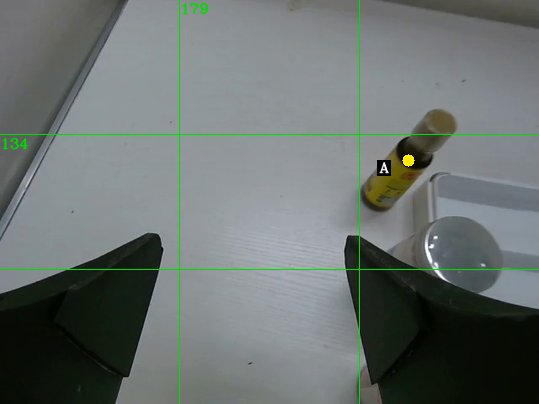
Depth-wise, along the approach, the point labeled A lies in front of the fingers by 14.9 cm.
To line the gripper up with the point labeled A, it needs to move 14.2 cm to the right.
